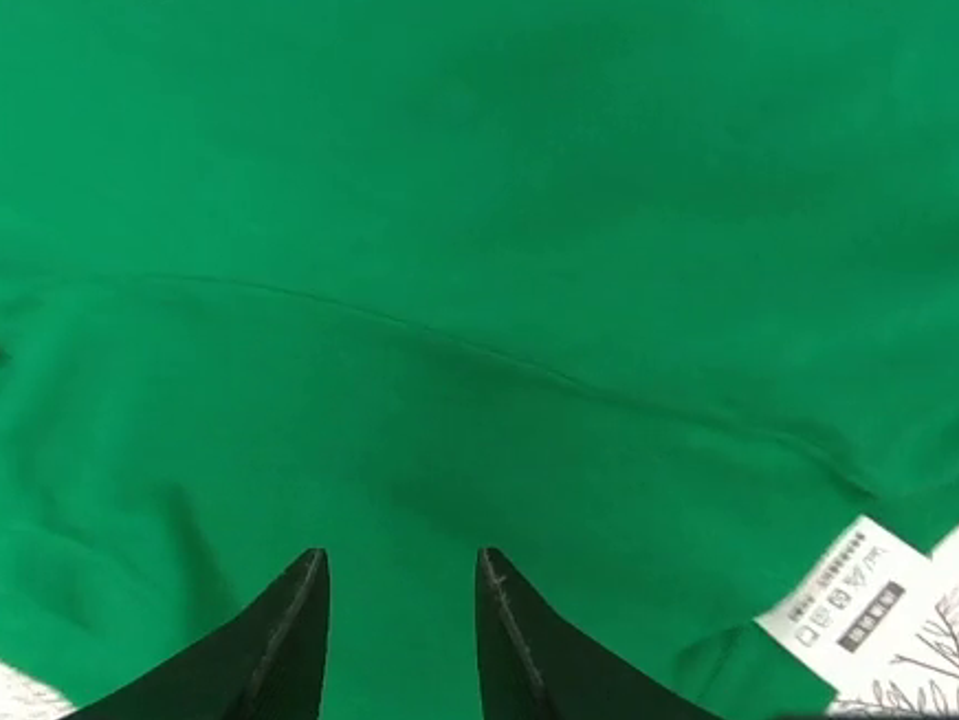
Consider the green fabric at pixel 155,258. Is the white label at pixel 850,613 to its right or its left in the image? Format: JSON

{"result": "right"}

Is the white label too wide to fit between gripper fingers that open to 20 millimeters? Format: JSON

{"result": true}

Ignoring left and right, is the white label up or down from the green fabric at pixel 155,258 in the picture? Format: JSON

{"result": "down"}

